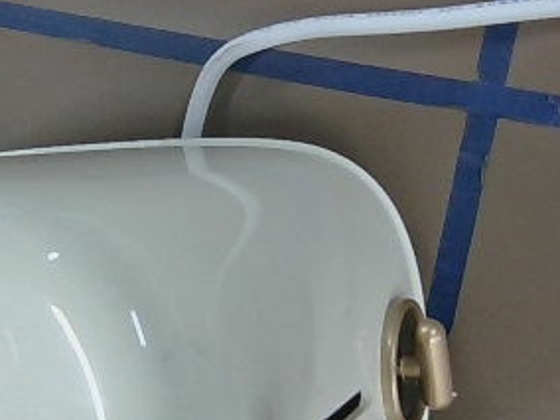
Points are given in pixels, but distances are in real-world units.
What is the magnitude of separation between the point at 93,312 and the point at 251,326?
3.5 cm

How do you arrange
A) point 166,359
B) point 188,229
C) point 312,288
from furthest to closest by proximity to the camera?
point 312,288
point 188,229
point 166,359

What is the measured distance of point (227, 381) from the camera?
6.94 inches

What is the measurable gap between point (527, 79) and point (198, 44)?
0.118m

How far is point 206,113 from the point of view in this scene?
0.329 m

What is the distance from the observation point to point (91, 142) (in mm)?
355

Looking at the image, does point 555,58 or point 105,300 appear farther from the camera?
point 555,58

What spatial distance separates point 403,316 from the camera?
0.866 feet

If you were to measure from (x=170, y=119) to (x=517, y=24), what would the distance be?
0.128 meters

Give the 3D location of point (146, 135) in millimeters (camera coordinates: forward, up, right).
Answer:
(345, 28, -50)

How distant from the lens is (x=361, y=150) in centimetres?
31.2

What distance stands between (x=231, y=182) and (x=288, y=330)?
4.6 cm

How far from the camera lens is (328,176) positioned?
27.7cm

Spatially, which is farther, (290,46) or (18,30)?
(18,30)

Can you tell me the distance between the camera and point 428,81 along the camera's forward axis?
301 millimetres

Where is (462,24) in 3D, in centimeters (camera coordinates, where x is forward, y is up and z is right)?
(29.1, 5.9, 5.8)

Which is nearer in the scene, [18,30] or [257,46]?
[257,46]

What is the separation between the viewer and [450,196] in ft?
0.988

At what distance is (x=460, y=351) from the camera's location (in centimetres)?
30.5

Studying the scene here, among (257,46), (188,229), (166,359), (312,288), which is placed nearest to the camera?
(166,359)

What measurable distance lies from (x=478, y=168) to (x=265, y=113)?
0.078 meters

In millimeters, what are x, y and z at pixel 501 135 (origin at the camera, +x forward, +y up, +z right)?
(293, 24, 71)

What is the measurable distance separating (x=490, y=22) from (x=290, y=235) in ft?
0.362
